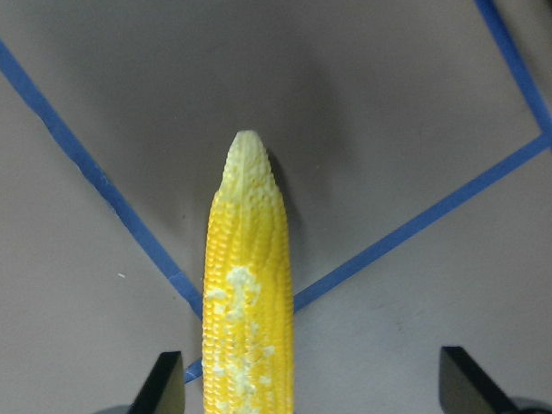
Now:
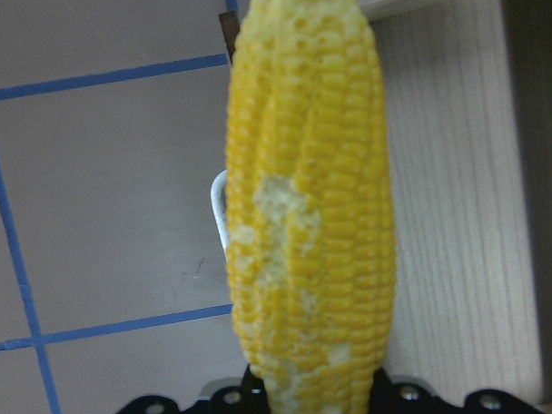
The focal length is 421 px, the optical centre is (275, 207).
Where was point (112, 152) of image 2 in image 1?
[223, 7]
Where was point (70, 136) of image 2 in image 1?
[146, 7]
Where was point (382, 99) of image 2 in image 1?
moved
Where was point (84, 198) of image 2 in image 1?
[210, 103]
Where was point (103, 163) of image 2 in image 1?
[217, 31]
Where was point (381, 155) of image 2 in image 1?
moved
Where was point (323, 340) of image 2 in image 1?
moved
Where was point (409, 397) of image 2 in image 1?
on the gripper
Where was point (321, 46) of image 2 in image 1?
moved
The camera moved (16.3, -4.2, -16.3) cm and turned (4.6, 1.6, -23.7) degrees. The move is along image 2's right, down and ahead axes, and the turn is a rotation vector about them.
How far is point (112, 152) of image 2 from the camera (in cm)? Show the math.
In image 1: (223, 7)
Lens distortion: small
Corrected for the turn = (223, 7) rotated by (-4.6, -1.6, 23.7) degrees = (289, 40)
Shift in x = 289 - 112 = 177 px
Pixels from centre = 289 - 275 = 14 px
Depth = (focal length * move right - pixels from centre * move ahead) / shift = (421 * 16.3 - 14 * (-16.3)) / 177 = (6862.3 - (-228.2)) / 177 = 7090.5 / 177 = 40.1 cm
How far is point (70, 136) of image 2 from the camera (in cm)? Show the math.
In image 1: (146, 7)
Lens distortion: small
Corrected for the turn = (146, 7) rotated by (-4.6, -1.6, 23.7) degrees = (220, 9)
Shift in x = 220 - 70 = 150 px
Pixels from centre = 220 - 275 = -55 px
Depth = (focal length * move right - pixels from centre * move ahead) / shift = (421 * 16.3 - (-55) * (-16.3)) / 150 = (6862.3 - 896.5) / 150 = 5965.8 / 150 = 39.8 cm
